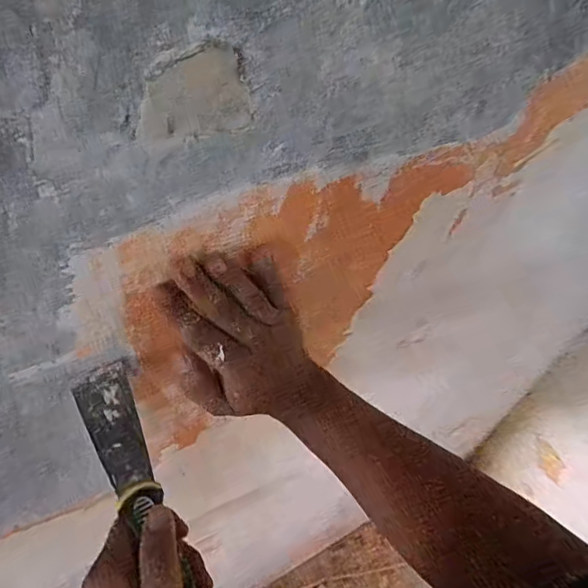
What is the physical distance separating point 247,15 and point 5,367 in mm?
238

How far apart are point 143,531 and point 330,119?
0.951ft

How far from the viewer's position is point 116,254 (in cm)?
25.4

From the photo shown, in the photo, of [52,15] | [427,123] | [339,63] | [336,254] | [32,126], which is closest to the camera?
[52,15]

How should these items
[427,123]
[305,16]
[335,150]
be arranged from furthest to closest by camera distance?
[427,123], [335,150], [305,16]

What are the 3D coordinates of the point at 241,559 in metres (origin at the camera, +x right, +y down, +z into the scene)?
(-0.150, 0.702, 1.303)

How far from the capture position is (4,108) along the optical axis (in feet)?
0.544

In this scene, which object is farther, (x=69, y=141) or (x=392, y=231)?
(x=392, y=231)

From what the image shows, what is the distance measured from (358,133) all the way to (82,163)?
171 mm

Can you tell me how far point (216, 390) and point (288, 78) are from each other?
0.702ft

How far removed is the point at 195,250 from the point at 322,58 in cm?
13.0

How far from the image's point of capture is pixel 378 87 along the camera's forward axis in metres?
0.277

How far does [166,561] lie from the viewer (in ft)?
1.023

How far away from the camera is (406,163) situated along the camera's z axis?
0.351 m

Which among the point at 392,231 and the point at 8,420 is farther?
the point at 392,231

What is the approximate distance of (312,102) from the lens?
0.256 m

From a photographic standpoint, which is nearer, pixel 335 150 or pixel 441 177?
pixel 335 150

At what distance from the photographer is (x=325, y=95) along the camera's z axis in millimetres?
257

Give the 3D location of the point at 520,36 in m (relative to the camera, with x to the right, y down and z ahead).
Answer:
(0.146, -0.171, 0.318)

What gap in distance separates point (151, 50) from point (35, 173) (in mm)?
76

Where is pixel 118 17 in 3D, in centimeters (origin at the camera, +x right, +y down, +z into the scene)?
(-6.9, -10.9, 16.7)

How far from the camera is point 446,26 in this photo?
273mm

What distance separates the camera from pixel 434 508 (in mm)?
402
